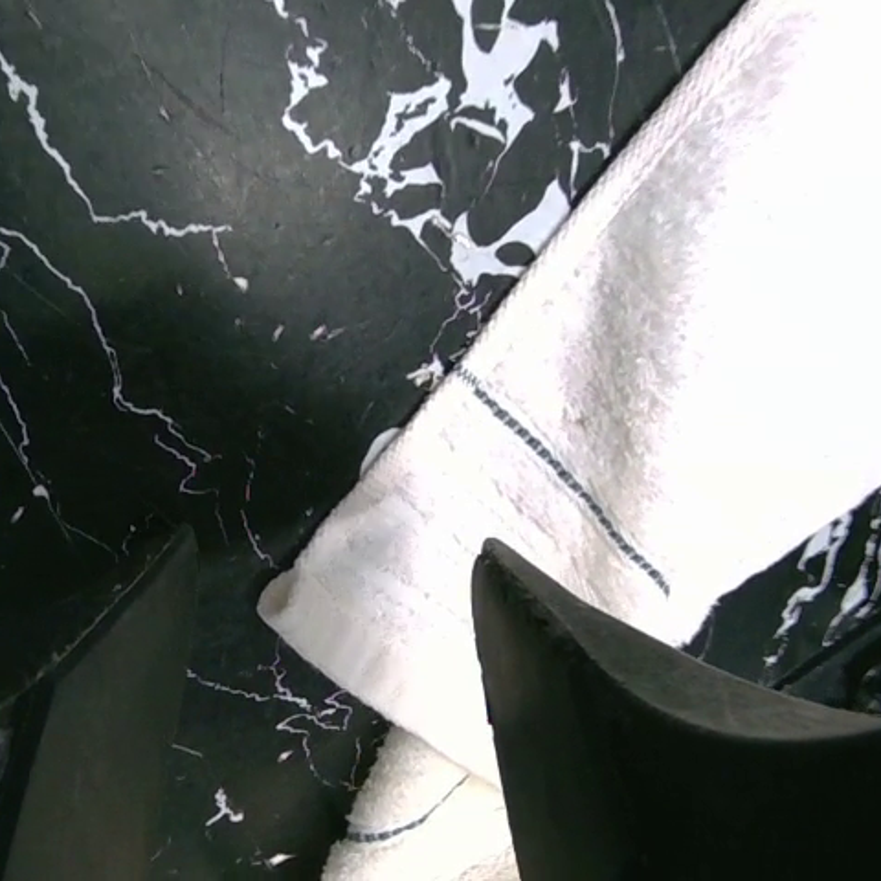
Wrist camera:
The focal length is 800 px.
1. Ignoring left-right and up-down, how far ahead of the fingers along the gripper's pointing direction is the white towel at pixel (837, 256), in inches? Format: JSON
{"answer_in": 2.9}
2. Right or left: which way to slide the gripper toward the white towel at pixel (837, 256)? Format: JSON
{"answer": "right"}
